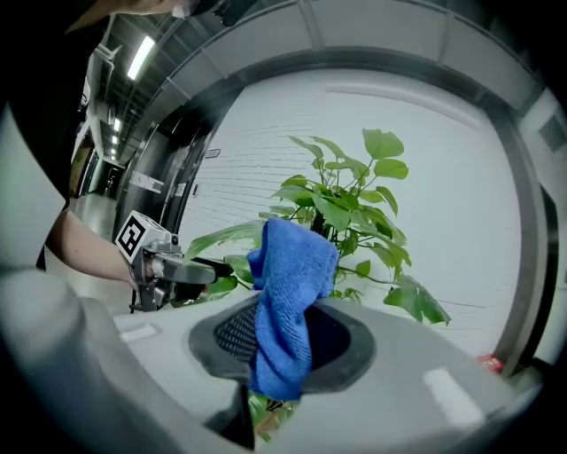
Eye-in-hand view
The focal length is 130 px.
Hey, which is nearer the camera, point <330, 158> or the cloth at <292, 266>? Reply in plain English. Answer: Looking at point <330, 158> and the cloth at <292, 266>, the camera sits closer to the cloth at <292, 266>.
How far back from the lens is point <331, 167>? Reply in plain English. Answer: The distance between the camera and point <331, 167> comes out to 349 millimetres.
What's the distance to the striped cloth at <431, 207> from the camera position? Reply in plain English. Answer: I can't answer that: there isn't a striped cloth in the photo.
